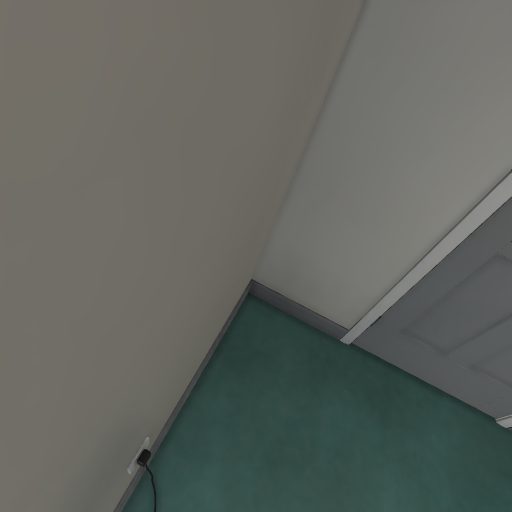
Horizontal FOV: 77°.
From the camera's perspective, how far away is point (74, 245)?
0.644 ft

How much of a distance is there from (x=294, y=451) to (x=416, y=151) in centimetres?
118.2

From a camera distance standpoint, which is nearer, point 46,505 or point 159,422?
point 46,505

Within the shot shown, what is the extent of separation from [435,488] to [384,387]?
1.355 ft

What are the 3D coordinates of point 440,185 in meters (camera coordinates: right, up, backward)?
(0.563, 0.215, -0.975)

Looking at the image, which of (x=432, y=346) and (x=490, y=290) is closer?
(x=490, y=290)

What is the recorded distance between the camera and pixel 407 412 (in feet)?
4.914

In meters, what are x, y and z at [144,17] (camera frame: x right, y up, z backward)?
(-0.056, 0.121, -0.162)

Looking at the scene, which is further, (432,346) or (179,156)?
(432,346)

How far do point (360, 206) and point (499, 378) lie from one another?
104.2 cm

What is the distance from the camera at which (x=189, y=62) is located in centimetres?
21.7

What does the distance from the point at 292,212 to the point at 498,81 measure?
0.707 meters

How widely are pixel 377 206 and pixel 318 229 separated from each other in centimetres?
24.7

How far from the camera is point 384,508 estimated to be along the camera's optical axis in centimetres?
122.8

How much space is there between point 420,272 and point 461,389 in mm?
782

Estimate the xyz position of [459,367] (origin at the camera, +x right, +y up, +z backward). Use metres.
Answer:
(0.925, -0.507, -1.454)

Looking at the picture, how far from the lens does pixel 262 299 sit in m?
1.695

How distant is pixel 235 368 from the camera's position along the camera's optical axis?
1.429m

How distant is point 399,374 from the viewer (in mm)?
1616

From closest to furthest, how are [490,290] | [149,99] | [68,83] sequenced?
[68,83], [149,99], [490,290]

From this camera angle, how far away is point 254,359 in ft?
4.848

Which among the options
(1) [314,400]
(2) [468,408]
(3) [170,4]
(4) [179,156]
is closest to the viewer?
(3) [170,4]

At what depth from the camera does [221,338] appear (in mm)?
1495
